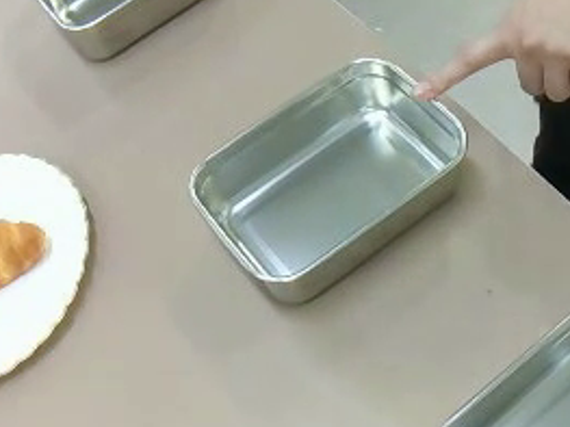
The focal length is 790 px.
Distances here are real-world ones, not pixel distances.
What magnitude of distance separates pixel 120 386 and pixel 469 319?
0.256 meters

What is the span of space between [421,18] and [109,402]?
5.286 ft

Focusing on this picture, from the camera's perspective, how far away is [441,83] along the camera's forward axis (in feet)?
1.856

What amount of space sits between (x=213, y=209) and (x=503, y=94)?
134.9cm

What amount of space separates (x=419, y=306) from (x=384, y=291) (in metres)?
0.028

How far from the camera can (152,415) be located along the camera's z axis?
539 millimetres

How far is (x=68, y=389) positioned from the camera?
1.843ft

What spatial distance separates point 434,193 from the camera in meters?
0.552

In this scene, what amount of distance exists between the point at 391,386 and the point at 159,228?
0.745ft

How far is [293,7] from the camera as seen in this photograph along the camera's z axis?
72.4 centimetres

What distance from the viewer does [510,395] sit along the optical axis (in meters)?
0.469

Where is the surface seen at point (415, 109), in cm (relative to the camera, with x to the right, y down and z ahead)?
(9.8, -8.0, 58.7)

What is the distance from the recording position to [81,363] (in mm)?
572

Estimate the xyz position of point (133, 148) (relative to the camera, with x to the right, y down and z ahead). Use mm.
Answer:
(-132, -57, 670)

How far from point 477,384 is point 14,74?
21.24 inches

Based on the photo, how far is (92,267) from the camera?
614 millimetres

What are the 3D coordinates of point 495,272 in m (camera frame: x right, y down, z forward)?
(0.150, 0.041, 0.544)

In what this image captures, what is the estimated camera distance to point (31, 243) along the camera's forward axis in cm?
61.3
